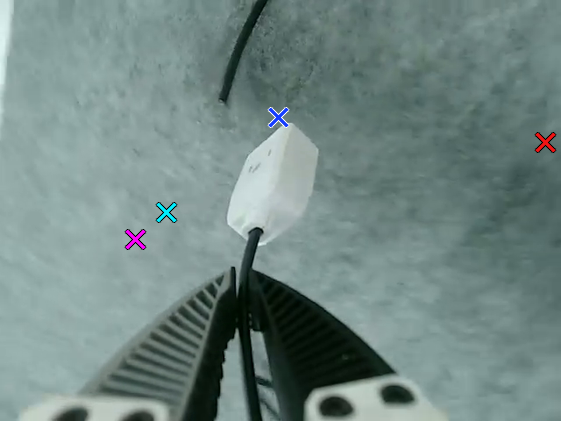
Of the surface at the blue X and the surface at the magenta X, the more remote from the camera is the surface at the magenta X.
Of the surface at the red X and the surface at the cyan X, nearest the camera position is the surface at the red X.
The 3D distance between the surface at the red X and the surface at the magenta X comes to ten inches.
